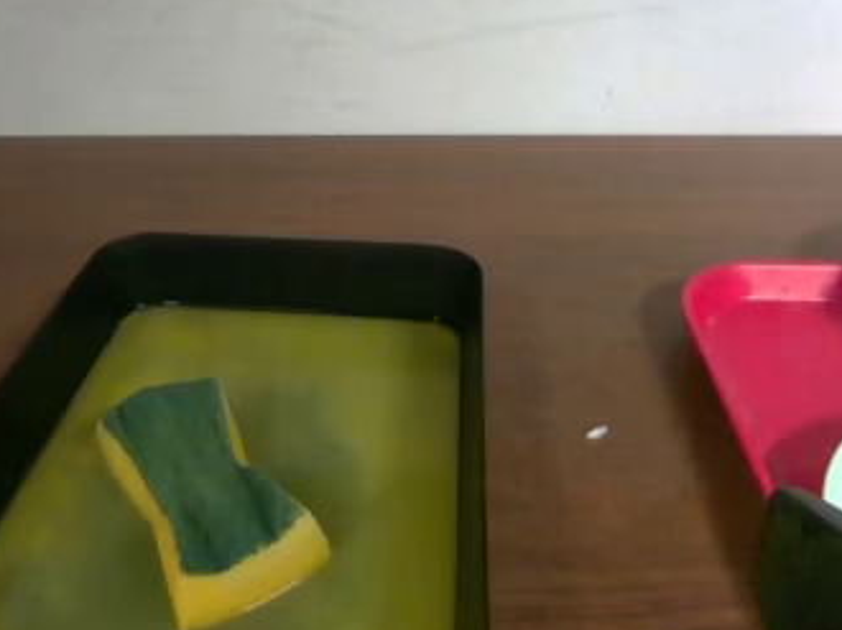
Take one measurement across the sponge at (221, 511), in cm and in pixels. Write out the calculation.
True span ≈ 8.8 cm
Edge pixels: (166, 383), (261, 604)
Span in the image = √((261 - 166)² + (604 - 383)²) = 241 px
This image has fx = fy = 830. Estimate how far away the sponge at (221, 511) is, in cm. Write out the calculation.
Depth = focal length · true span / span in the image = 830 · 8.8 / 241 = 30.3 cm
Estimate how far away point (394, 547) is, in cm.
29.4
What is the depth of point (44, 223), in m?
0.516
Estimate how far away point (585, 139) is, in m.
0.610
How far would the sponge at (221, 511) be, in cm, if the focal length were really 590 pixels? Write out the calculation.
Depth = focal length · true span / span in the image = 590 · 8.8 / 241 = 21.5 cm
